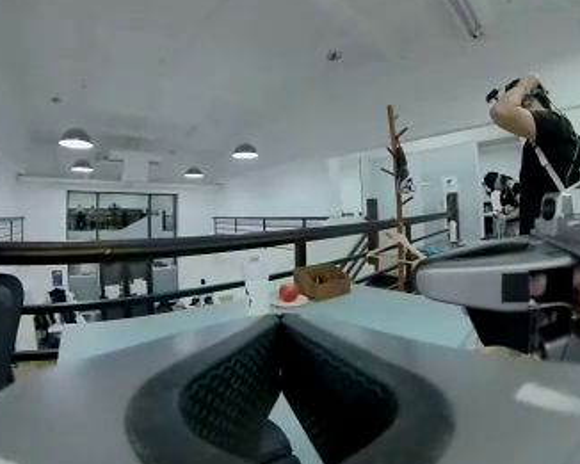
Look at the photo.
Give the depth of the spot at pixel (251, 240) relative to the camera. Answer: About 1.30 m from the camera.
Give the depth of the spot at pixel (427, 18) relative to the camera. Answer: About 2.69 m from the camera.
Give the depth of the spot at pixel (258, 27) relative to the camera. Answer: About 2.91 m from the camera.
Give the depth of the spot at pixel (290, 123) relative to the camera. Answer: About 5.41 m from the camera.
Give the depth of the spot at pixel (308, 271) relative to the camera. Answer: About 1.19 m from the camera.
